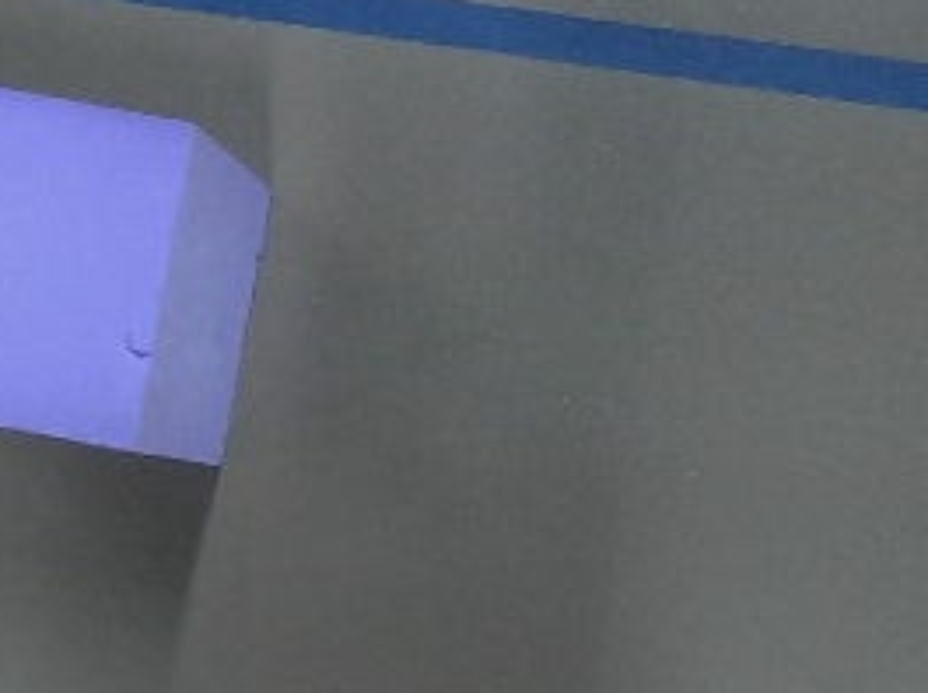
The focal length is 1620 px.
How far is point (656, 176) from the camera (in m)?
0.342
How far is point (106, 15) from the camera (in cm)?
35.1
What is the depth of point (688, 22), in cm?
34.3
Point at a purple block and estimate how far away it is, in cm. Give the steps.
Pixel: (50, 257)
Endpoints: (15, 425), (76, 102)
Span in pixels = √((76 - 15)² + (425 - 102)²) = 329 px
Real span ≈ 5.9 cm
Depth = focal length · real span / span in pixels = 1620 · 5.9 / 329 = 29.1 cm
